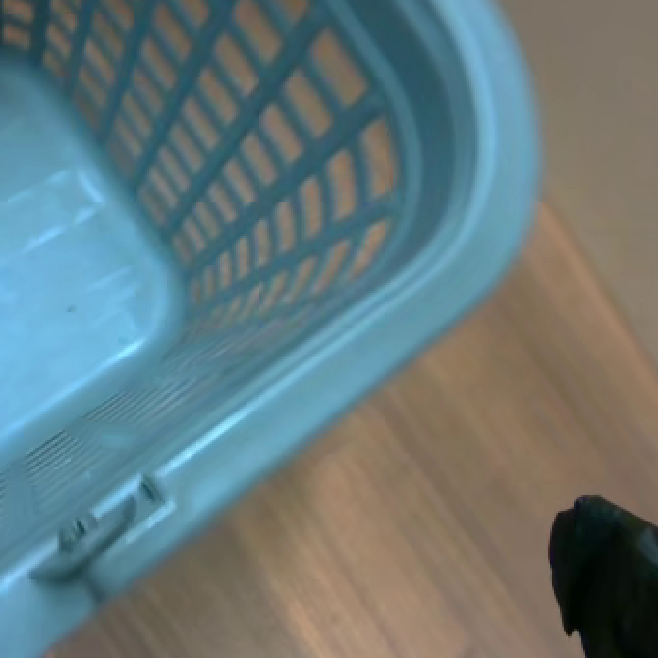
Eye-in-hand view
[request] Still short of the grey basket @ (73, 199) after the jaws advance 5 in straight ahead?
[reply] Yes
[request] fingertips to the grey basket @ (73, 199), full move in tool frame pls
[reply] 0.112 m left, 0.039 m down and 0.300 m forward
